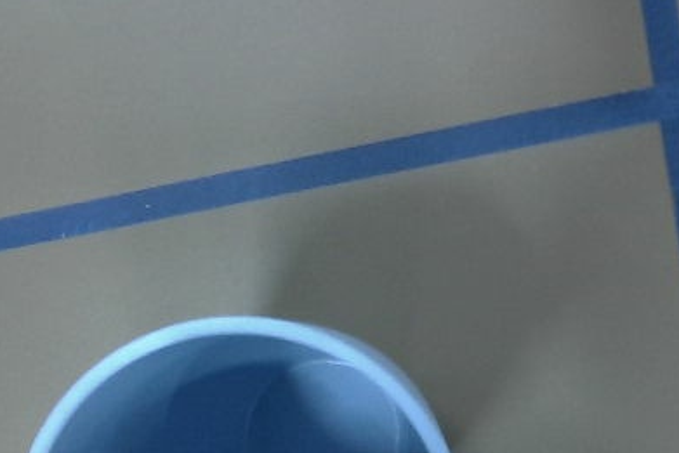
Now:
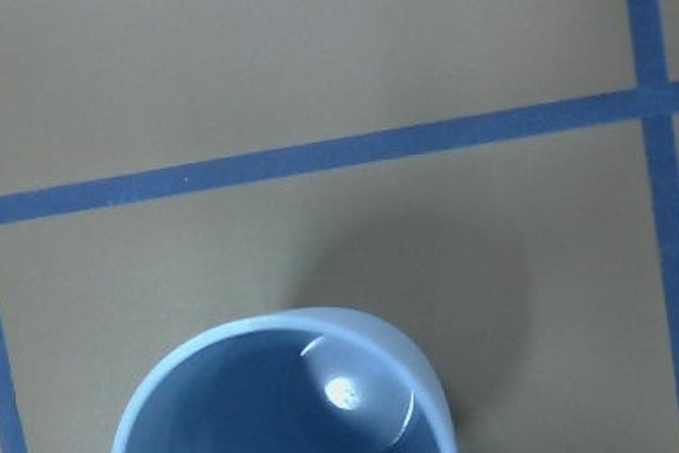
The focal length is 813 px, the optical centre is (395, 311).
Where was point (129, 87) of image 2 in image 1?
[80, 104]
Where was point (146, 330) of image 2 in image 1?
hidden
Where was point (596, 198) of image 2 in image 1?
[611, 213]
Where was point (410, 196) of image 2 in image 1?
[401, 218]
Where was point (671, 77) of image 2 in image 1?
out of view
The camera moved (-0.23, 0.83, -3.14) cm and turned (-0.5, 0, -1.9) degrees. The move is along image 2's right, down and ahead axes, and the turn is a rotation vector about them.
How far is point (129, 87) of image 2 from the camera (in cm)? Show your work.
Match in image 1: (80, 104)
Lens distortion: small
With the camera's turn undone = (80, 104) rotated by (0.5, 0, 1.9) degrees = (86, 86)
Shift in x = 86 - 129 = -43 px
Pixels from centre = 86 - 395 = -309 px
Depth = (focal length * move right - pixels from centre * move ahead) / shift = (813 * (-0.23) - (-309) * (-3.14)) / (-43) = (-186.99 - 970.26) / (-43) = -1157.25 / (-43) = 26.9 cm
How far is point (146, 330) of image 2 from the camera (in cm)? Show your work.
Match in image 1: hidden, so can't triangulate
Estimated depth ~ 28.1 cm
